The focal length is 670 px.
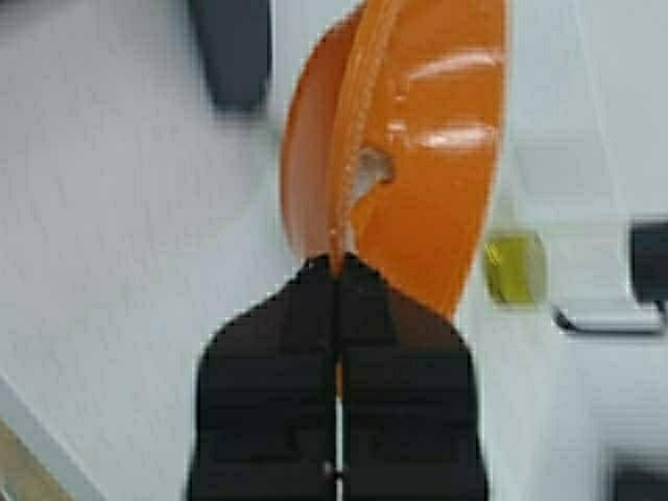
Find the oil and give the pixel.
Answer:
[515, 267]

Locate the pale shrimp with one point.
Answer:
(372, 173)

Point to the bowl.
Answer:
(427, 166)

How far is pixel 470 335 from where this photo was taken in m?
0.595
